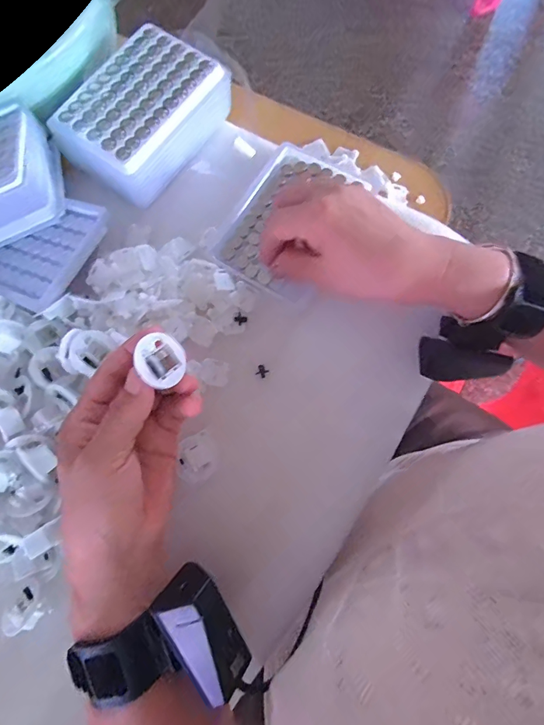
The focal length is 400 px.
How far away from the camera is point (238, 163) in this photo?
0.361 m

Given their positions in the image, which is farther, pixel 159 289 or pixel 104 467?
pixel 159 289

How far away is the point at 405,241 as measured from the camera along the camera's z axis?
0.840ft

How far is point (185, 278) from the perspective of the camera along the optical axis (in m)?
0.322

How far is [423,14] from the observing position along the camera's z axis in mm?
1325

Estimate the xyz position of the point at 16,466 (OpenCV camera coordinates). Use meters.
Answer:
(-0.179, 0.072, 0.282)

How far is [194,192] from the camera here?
1.182ft

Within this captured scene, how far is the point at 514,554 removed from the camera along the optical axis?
18.2 centimetres

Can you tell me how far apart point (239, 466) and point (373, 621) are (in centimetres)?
14.2

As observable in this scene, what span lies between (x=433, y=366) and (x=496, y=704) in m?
0.205

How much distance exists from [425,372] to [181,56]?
1.067 feet

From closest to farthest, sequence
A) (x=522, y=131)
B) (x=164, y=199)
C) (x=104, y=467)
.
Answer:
(x=104, y=467) → (x=164, y=199) → (x=522, y=131)

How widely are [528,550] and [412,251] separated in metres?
0.173

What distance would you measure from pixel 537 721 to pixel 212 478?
0.212 meters

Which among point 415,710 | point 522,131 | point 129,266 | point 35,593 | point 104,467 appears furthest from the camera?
point 522,131

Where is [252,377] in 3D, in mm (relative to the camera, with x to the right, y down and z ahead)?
(-15, 12, 312)

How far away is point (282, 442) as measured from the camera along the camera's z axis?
315 mm

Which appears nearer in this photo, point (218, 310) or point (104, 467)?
point (104, 467)

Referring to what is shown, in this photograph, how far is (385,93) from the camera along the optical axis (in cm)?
120.1

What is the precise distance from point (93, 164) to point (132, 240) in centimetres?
6.8

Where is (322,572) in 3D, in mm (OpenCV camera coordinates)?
(38, 158, 304)

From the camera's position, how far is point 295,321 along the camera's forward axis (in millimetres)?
322

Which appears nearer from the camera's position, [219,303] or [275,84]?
[219,303]
